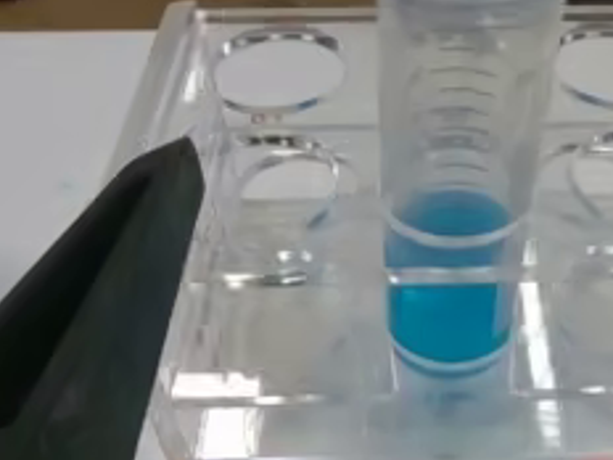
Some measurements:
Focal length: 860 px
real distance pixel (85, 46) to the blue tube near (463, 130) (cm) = 22
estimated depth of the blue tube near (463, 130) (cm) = 13
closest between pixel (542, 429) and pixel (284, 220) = pixel (542, 429)
